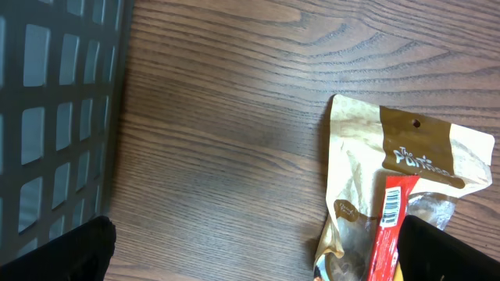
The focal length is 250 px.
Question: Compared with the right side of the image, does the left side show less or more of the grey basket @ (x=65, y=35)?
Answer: more

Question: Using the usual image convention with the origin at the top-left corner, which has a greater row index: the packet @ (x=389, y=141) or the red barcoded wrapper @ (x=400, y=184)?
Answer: the red barcoded wrapper

